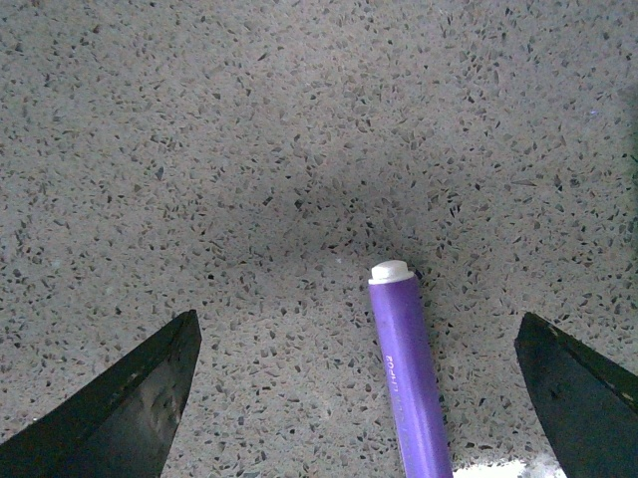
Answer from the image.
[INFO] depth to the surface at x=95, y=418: 0.063 m
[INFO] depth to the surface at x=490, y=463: 0.132 m
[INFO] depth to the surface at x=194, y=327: 0.097 m
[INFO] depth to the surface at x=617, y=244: 0.133 m
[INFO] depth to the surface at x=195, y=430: 0.138 m
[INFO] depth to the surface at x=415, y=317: 0.126 m
